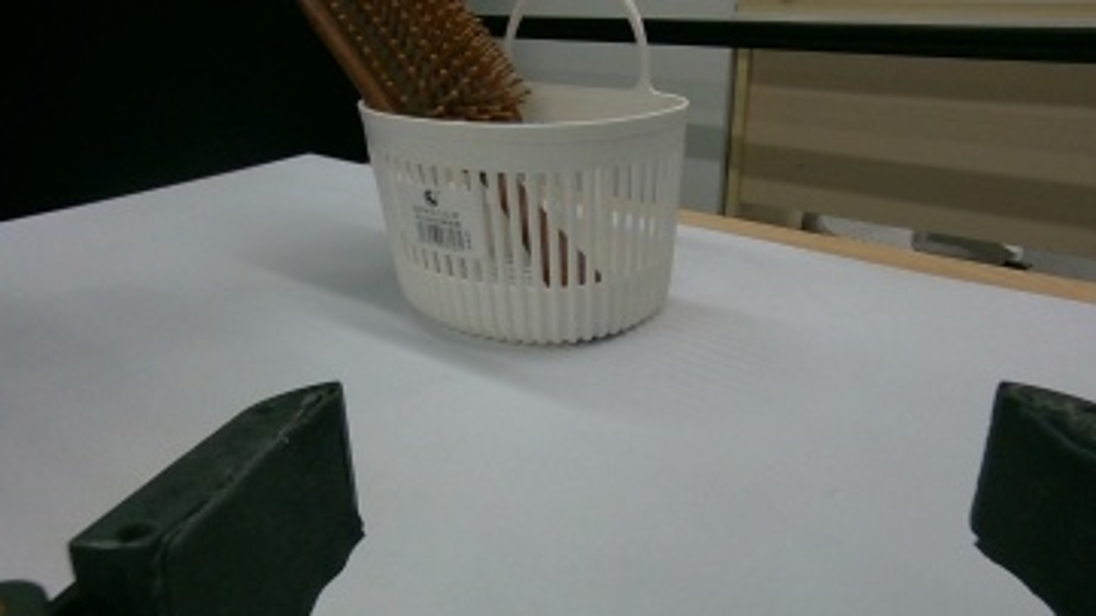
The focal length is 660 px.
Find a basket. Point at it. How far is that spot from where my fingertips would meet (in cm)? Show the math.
Where the fingertips would meet: pixel (655, 402), depth ≈ 11.2 cm
Basket: pixel (529, 204), depth ≈ 27.3 cm
Ahead = object depth - fingertip depth = 27.3 - 11.2 = 16.1 cm
Right of the fingertips ≈ -3.9 cm
Down from the fingertips ≈ -7.2 cm
Distance = sqrt(ahead^2 + right^2 + down^2) = sqrt(16.1^2 + (-3.9)^2 + (-7.2)^2) = 18.1 cm
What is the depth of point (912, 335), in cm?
32.1
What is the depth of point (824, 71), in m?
1.303
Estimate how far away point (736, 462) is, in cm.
23.6
